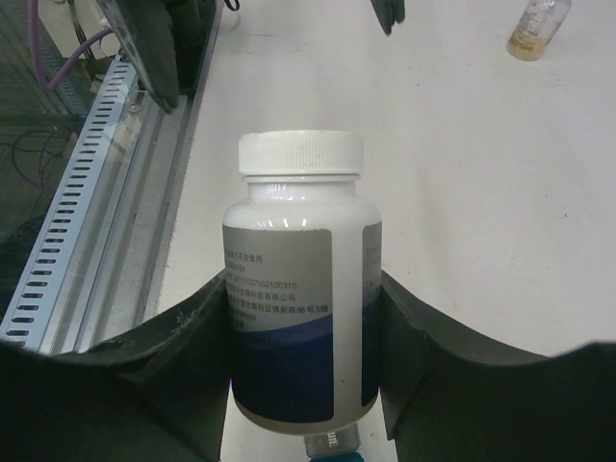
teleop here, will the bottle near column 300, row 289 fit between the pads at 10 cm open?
yes
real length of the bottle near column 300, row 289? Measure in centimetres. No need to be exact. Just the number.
9
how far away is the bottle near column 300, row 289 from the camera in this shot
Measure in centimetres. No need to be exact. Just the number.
10
